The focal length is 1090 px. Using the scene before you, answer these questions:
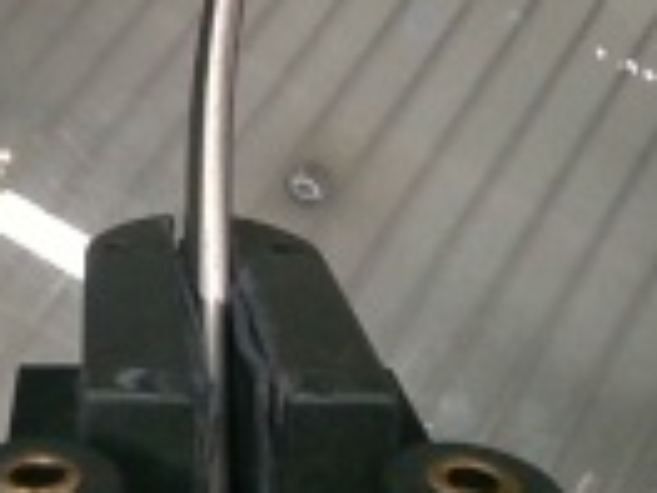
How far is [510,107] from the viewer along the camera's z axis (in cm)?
20.8

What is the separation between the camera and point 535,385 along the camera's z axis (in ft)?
0.62

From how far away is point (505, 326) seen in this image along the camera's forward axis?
192mm

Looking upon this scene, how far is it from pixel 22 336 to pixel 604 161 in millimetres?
107

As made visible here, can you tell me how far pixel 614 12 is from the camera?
8.63 inches

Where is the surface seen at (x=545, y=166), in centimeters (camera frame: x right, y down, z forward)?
(3.7, -1.4, 20.5)

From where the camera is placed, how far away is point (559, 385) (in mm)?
189

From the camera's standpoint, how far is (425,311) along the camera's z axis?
0.19 meters

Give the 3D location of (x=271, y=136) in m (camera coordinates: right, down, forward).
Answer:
(-0.011, -0.020, 0.200)

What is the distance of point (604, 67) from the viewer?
0.21 meters

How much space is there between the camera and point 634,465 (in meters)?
0.19

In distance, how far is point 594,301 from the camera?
0.643 feet

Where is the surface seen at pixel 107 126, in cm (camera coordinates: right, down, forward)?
(-4.1, -2.2, 19.5)

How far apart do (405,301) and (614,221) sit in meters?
0.04
